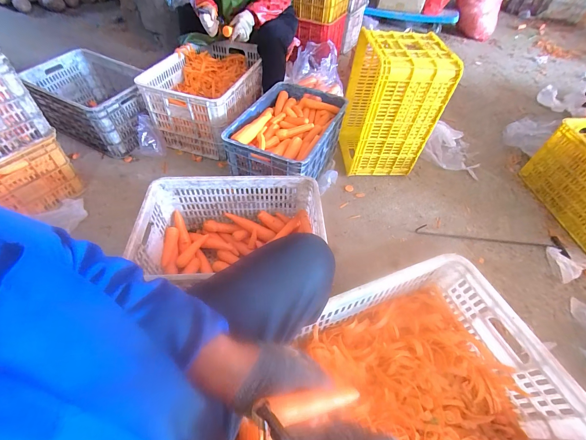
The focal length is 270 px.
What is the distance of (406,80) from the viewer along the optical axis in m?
0.969

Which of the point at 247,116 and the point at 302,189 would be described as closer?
the point at 302,189

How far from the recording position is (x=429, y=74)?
95.9 cm

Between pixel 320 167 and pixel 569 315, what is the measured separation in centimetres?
104.5

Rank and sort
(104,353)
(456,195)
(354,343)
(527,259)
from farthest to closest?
(456,195)
(527,259)
(354,343)
(104,353)

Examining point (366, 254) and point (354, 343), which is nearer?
point (354, 343)

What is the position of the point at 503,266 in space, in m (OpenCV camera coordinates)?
(0.817, 0.182, 1.078)

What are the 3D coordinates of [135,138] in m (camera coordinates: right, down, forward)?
(-0.765, -0.397, 1.311)

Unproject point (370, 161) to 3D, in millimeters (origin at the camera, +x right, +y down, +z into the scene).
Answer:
(354, -270, 1263)

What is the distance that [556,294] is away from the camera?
1.020 metres

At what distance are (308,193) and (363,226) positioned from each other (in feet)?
1.122

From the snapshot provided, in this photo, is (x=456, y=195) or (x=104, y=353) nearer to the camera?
(x=104, y=353)

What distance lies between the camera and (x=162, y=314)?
30.6 centimetres

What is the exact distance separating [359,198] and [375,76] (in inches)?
22.67

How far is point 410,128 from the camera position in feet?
3.747

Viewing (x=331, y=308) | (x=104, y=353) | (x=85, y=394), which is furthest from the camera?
(x=331, y=308)

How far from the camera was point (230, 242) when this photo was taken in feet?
3.207

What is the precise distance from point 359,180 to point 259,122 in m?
0.540

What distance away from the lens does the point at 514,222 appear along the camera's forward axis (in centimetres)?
124.0

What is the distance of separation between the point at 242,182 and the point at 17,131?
31.31 inches

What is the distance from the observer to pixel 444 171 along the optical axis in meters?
1.407

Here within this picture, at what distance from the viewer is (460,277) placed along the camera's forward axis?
0.703m

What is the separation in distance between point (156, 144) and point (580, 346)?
1.741 meters
